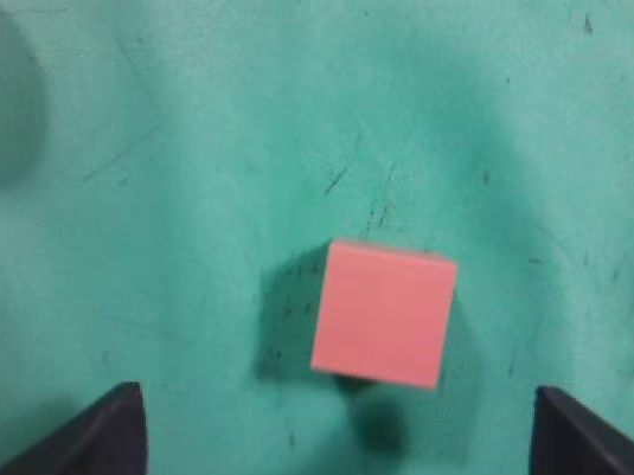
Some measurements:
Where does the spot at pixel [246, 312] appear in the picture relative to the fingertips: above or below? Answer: Above.
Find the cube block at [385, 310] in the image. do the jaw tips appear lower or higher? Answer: Lower.
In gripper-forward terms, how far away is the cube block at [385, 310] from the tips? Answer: 2.2 centimetres.
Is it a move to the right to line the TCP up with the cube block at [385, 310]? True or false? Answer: True.
